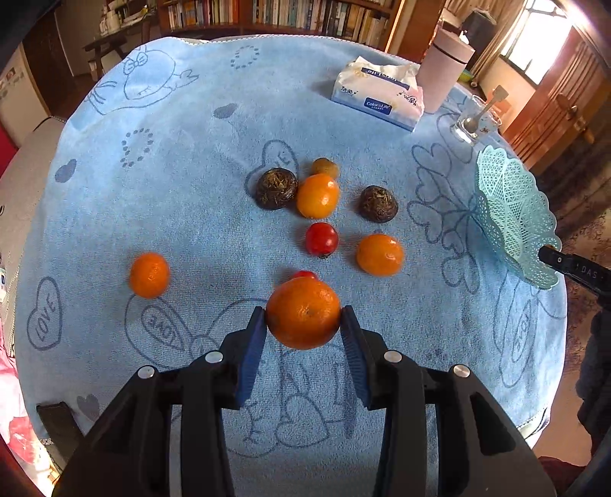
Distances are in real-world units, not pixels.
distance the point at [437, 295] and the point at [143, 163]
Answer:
about 35.6 cm
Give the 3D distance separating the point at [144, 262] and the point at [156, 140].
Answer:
about 17.0 cm
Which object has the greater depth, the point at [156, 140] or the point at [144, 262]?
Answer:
the point at [156, 140]
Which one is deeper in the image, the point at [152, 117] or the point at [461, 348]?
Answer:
the point at [152, 117]
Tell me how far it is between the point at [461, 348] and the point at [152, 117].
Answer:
about 47.4 cm
